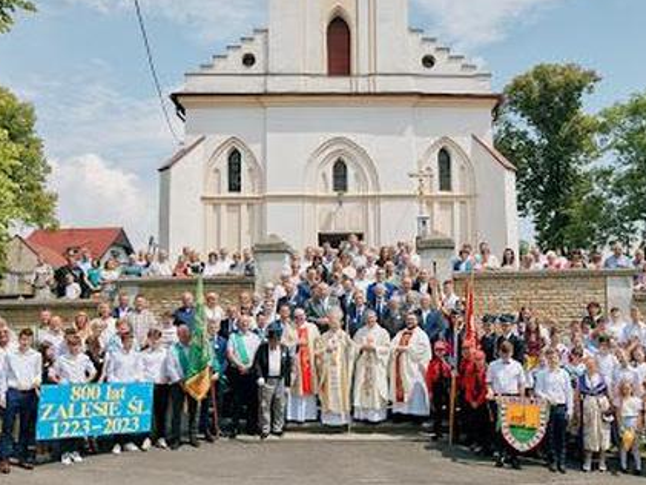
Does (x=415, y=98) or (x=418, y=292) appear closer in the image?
(x=418, y=292)

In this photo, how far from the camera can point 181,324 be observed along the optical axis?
12709 millimetres

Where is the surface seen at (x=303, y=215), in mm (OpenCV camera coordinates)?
(-772, -1060, 30349)

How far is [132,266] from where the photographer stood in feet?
64.8

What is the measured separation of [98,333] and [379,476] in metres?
4.96

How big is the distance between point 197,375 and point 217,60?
2236cm

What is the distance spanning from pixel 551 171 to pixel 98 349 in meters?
41.1

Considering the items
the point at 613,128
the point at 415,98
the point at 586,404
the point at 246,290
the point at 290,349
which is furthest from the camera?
the point at 613,128

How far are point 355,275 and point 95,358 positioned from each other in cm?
606

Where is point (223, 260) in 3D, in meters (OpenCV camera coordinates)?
(-2.76, 0.49, 21.60)

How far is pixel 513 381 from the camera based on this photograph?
11.1m

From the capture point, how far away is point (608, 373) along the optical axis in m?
11.1

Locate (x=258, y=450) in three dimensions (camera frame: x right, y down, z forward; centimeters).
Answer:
(-94, 307, 1147)

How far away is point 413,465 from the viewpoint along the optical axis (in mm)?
10557

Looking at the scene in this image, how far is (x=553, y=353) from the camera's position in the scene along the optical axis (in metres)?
10.9

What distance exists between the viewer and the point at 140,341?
1318cm

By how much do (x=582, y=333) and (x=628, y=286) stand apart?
6320mm

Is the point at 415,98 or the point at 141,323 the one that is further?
the point at 415,98

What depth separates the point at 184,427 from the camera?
1260cm

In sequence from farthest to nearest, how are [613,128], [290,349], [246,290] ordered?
[613,128] → [246,290] → [290,349]

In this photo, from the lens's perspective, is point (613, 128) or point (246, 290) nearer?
point (246, 290)

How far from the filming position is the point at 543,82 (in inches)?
1858

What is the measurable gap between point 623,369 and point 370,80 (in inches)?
867
